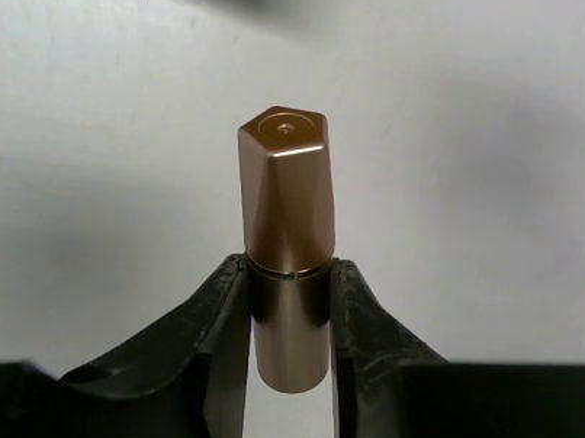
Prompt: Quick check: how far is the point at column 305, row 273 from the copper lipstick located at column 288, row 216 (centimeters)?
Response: 1.6

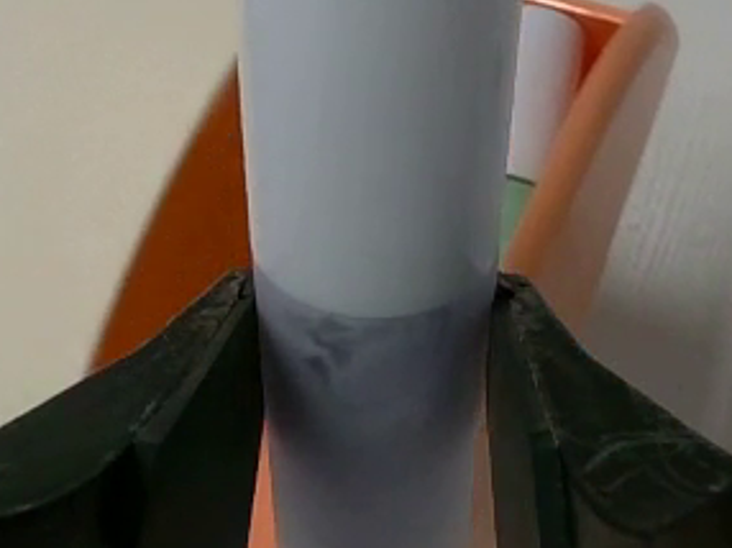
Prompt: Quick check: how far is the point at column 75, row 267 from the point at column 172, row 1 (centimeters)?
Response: 6.9

